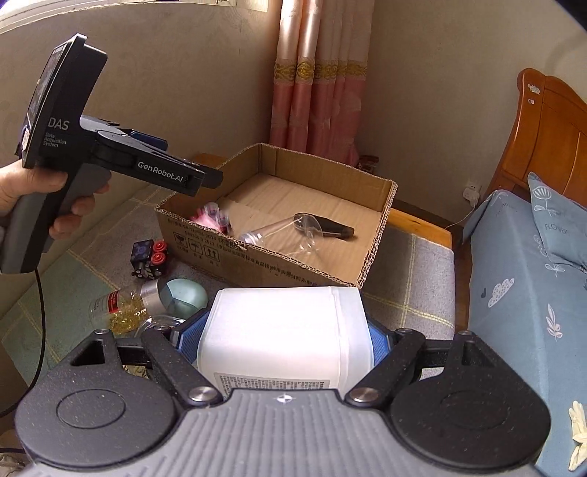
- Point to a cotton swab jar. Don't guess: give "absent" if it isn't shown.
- absent
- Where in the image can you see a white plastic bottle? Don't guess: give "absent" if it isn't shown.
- 283,330
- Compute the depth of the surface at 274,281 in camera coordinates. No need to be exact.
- 28 centimetres
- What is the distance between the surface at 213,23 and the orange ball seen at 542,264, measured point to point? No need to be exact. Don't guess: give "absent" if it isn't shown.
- absent
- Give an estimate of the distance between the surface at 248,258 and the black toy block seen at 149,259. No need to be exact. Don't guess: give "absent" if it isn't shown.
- 14 centimetres
